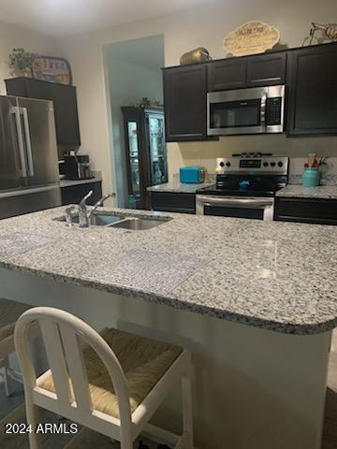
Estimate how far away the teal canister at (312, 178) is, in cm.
326.6
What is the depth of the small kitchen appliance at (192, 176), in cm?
385.2
